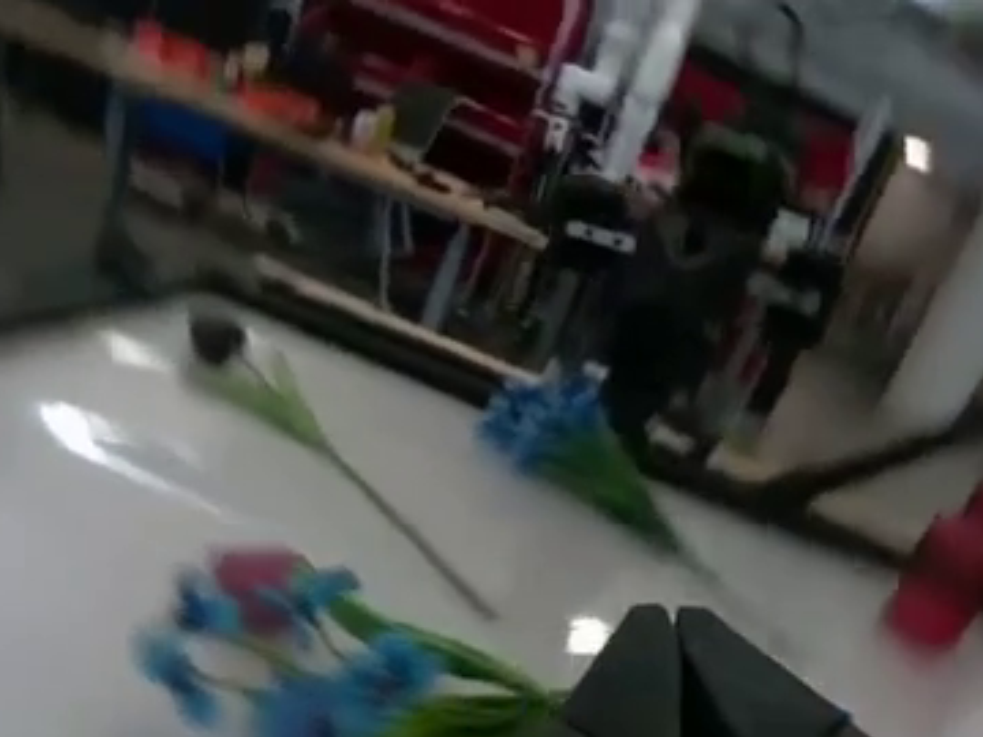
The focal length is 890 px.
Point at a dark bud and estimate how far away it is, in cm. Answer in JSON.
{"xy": [219, 337], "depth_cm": 59.9}
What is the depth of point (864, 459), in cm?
75.7
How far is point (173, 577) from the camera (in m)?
0.388
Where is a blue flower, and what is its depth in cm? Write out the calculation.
Position in the image: (165, 659)
Edge pixels: (147, 634), (207, 724)
Size in pixels = √((207 − 147)² + (724 − 634)²) = 108 px
Real size ≈ 3.6 cm
Depth = focal length × real size / size in pixels = 890 × 3.6 / 108 = 29.7 cm
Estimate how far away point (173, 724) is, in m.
0.313
